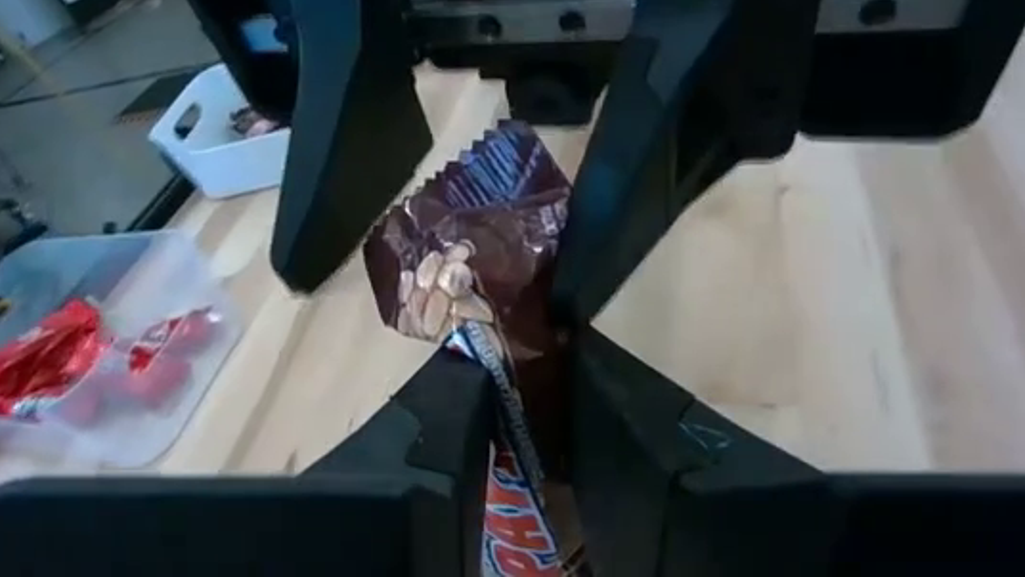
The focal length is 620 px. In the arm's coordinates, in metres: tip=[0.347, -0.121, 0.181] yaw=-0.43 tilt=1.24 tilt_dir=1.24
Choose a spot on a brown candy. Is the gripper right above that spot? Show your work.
Brown candy: at (473, 253)
Where the gripper would land: (525, 346)
Offset right in the picture: about -0.002 m
Offset up in the picture: about 0.000 m
Picture right, in the arm's axes = (cos(yaw), sin(yaw)) = (cos(-0.43), sin(-0.43)) = (0.909, -0.417)
Picture up, in the arm's axes = (-sin(yaw), cos(yaw)) = (0.417, 0.909)
Move = offset right * picture right + offset up * picture up = -0.002 * (0.909, -0.417) + 0.000 * (0.417, 0.909) = (-0.002, 0.001) m
Goal = tip + move = (0.347, -0.121) + (-0.002, 0.001) = (0.345, -0.120) m
Distance to move = sqrt((-0.002)^2 + 0.001^2) = 0.002 m
Lined up (within 0.02 m)? 0.002 < 0.02, so yes
